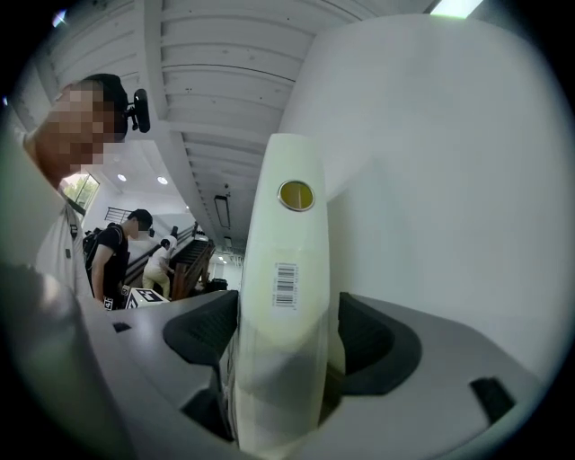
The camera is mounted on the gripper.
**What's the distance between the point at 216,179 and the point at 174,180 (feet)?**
~2 ft

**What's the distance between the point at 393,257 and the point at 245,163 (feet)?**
~7 ft

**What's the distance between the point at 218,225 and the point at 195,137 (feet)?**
~9 ft

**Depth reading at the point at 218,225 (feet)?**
~12 ft

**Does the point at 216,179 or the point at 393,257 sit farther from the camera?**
The point at 216,179

